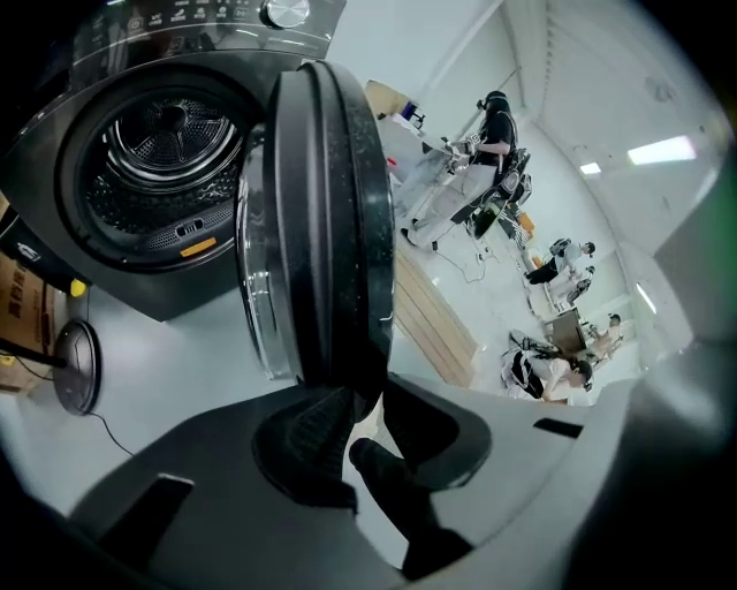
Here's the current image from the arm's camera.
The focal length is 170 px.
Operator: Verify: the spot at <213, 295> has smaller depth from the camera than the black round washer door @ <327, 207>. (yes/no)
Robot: No
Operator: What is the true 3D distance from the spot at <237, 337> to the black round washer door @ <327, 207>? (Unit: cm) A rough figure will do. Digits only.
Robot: 74
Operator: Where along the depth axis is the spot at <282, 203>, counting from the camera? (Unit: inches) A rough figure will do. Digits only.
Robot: 3
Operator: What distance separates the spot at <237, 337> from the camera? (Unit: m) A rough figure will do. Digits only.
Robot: 0.58
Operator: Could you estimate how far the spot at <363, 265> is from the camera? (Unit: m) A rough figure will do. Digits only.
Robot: 0.08
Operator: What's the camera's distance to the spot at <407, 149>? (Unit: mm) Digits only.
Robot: 1000
